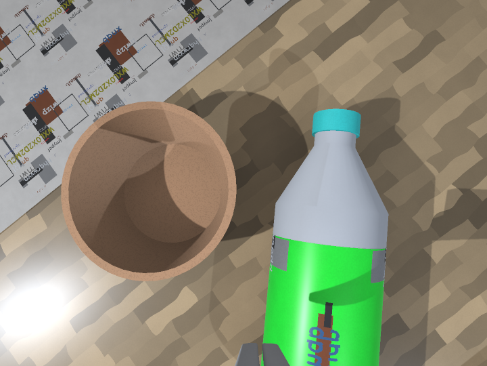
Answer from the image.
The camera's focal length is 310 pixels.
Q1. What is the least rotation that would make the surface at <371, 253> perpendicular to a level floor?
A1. 57 deg.

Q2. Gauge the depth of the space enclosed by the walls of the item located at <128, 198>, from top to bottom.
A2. 5 centimetres.

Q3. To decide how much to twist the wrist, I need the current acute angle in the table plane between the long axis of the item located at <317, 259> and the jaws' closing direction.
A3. 85 deg.

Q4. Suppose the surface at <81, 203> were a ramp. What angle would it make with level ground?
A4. 77 deg.

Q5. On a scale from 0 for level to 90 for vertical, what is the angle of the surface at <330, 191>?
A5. 31 deg.

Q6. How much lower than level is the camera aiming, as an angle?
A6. 84 deg.

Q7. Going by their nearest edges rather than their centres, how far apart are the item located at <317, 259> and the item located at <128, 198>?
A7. 3 centimetres.

